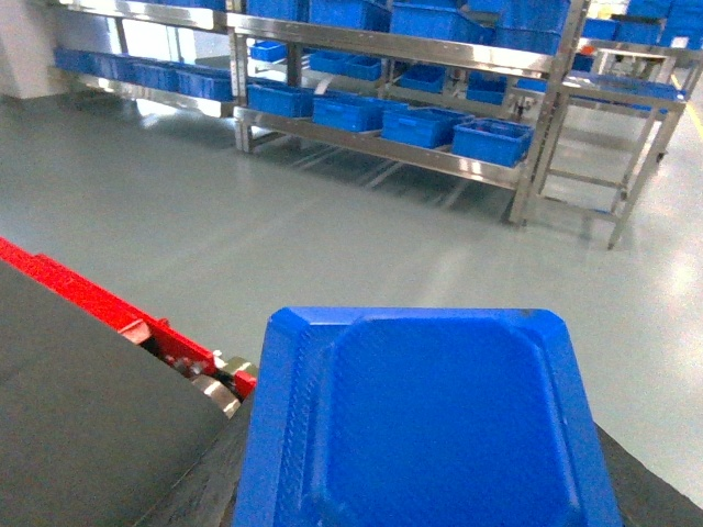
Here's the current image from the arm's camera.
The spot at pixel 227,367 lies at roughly 46.5 centimetres from the camera.
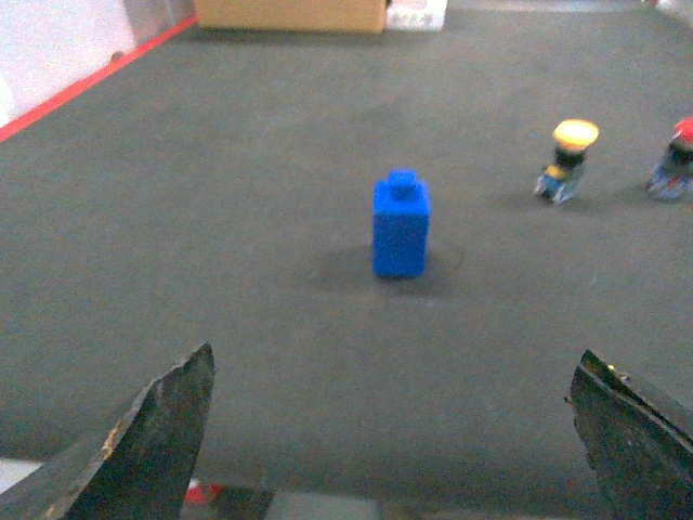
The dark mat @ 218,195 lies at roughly 49.6 centimetres from the camera.
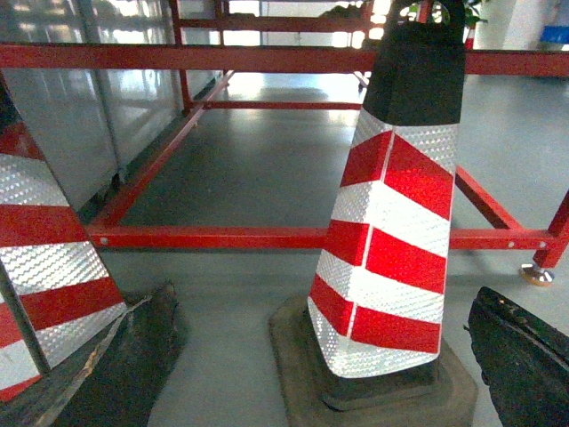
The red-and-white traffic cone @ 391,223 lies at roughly 49.5 centimetres from the camera.
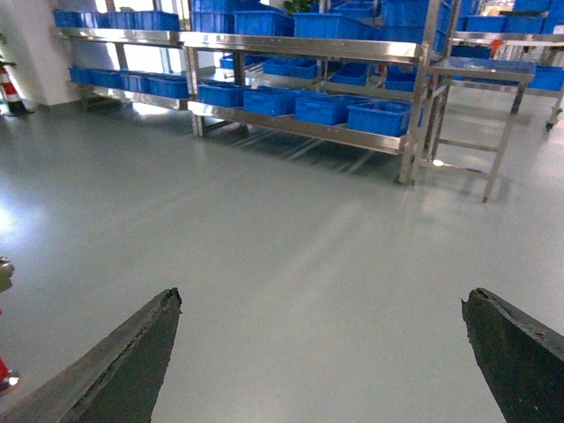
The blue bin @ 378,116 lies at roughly 224.2 centimetres from the camera.
